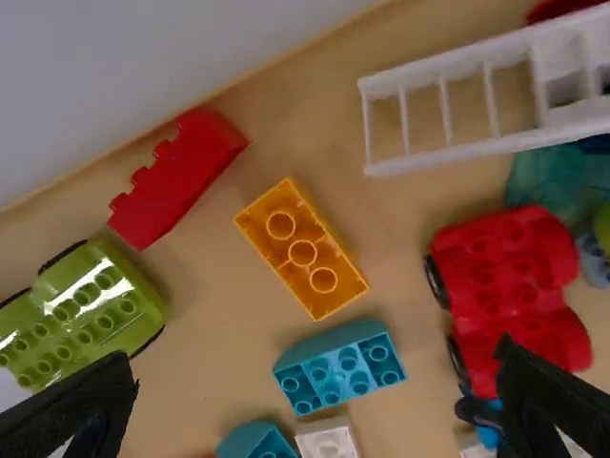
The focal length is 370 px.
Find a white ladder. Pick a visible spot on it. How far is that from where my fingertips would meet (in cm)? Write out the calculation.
Where the fingertips would meet: at (315, 367), depth: about 9.5 cm
White ladder: at (572, 126), depth: about 12.6 cm
Ahead = object depth - fingertip depth = 12.6 - 9.5 = 3.1 cm
Right of the fingertips: about 8.9 cm
Down from the fingertips: about -7.1 cm
Total distance = sqrt(ahead^2 + right^2 + down^2) = sqrt(3.1^2 + 8.9^2 + (-7.1)^2) = 11.8 cm
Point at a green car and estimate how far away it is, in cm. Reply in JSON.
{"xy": [80, 315], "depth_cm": 18.6}
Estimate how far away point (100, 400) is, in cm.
8.0
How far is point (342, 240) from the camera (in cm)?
18.4
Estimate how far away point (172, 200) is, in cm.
15.9
